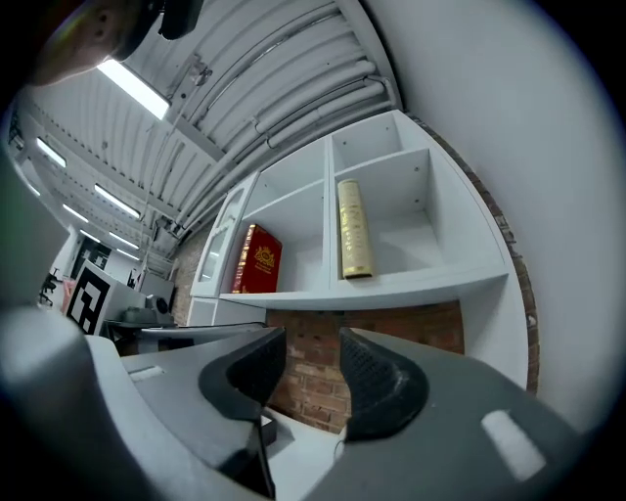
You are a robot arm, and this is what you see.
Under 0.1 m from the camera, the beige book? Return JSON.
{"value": false}
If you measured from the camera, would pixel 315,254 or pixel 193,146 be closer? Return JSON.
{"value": "pixel 315,254"}
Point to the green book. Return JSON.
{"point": null}
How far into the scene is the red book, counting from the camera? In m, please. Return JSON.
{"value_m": 0.524}
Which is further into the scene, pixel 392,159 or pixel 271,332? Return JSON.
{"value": "pixel 392,159"}
